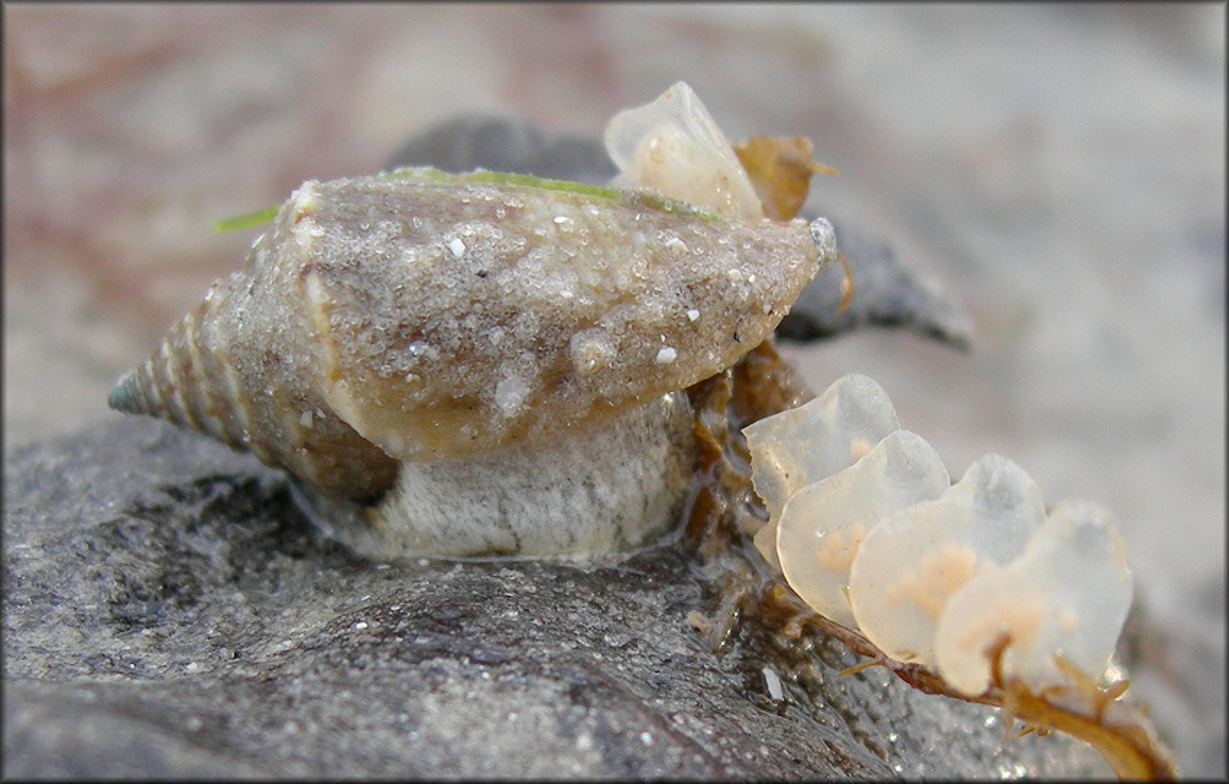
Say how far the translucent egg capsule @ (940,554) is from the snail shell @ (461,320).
They're about 28 millimeters apart.
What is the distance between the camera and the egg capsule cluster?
Maybe 61 millimeters.
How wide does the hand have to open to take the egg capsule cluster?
11 millimeters
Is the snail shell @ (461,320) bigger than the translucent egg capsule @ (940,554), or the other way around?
In real life, the snail shell.
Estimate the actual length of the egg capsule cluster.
Approximately 22 millimeters.
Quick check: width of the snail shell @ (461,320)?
16 millimeters, roughly.
